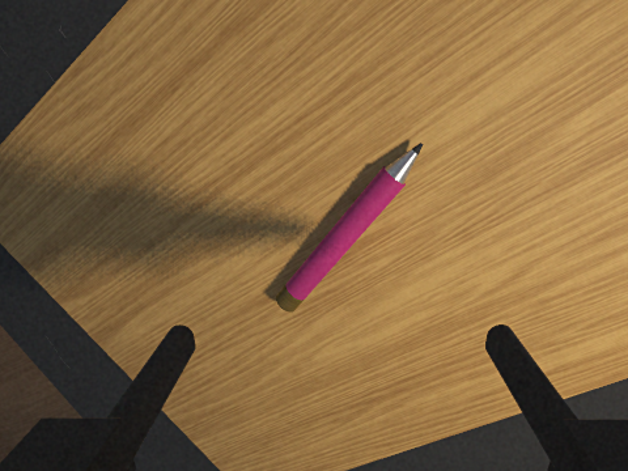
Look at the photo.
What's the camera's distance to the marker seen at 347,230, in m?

0.197 metres or so.

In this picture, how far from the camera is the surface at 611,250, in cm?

That's 18.5 centimetres.

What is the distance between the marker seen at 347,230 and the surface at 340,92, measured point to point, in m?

Around 0.074 metres.

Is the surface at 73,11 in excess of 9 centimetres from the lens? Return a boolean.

True

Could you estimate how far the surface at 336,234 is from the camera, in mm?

200 millimetres from the camera.

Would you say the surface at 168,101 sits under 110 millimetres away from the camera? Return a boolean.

False

